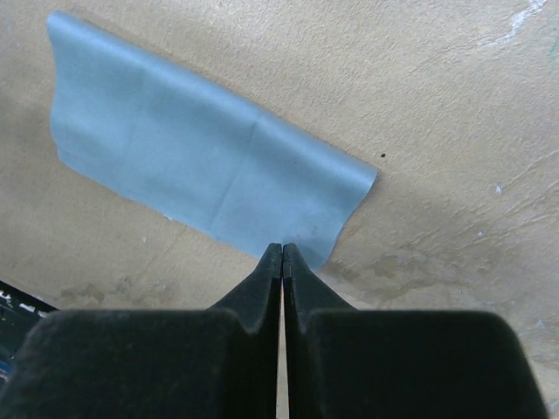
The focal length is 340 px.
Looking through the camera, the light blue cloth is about 151 millimetres away.
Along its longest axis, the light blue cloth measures 142 millimetres.
